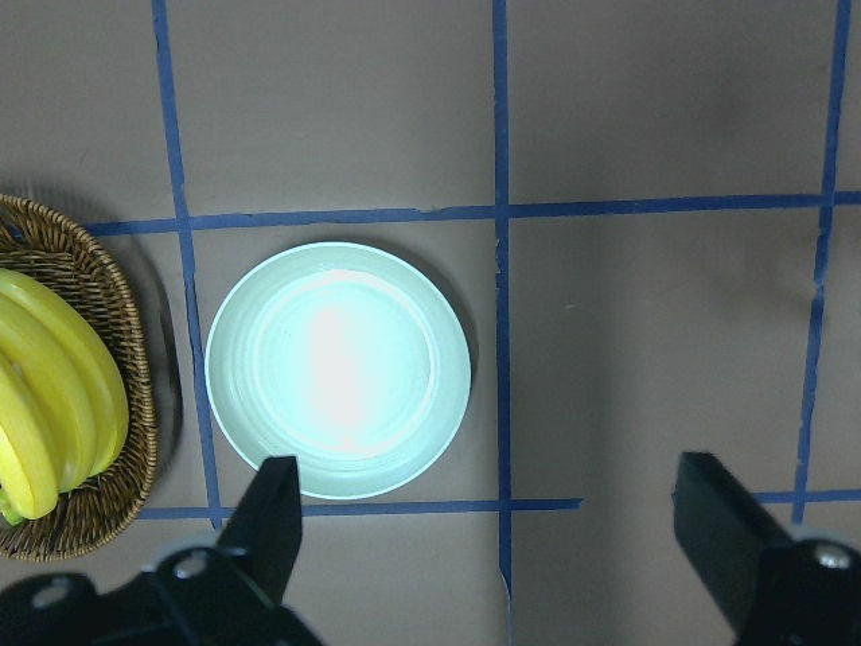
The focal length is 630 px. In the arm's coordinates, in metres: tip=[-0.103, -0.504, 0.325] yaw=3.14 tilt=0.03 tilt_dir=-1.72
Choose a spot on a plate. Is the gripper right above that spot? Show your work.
Plate: at (337, 369)
Where the gripper would land: (464, 298)
Gap right in the image ≈ -0.099 m
Gap up in the image ≈ -0.053 m
Image right, in the arm's axes = (cos(yaw), sin(yaw)) = (cos(3.14), sin(3.14)) = (-1.000, 0.002)
Image up, in the arm's axes = (-sin(yaw), cos(yaw)) = (-0.002, -1.000)
Move = gap right · image right + gap up · image up = -0.099 · (-1.000, 0.002) + (-0.053) · (-0.002, -1.000) = (0.099, 0.053) m
Target = tip + move = (-0.103, -0.504) + (0.099, 0.053) = (-0.004, -0.451) m
Length of the move = √(0.099² + 0.053²) = 0.112 m
Lined up (within 0.02 m)? 0.112 ≥ 0.02, so no
